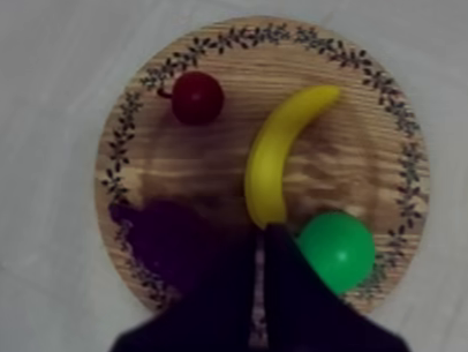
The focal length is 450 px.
1. Reading the scene left to right like a line of text, which comes first, the red fruit at x=197, y=94 or the banana?
The red fruit
2. If we want the banana and the red fruit at x=197, y=94 less likely to touch, which way should the banana be nudged sideways in the picture, left or right?
Right
